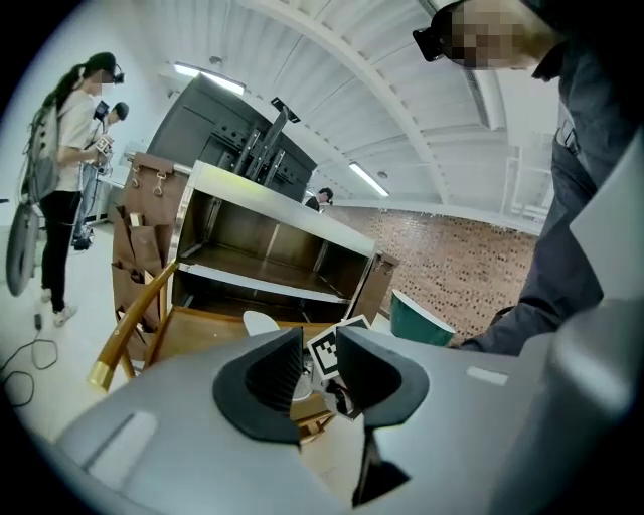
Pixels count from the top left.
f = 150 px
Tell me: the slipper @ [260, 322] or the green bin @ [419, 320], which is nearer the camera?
the slipper

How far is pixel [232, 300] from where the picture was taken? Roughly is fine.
about 3 ft

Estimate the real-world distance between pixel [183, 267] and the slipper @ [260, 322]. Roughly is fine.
about 1 ft

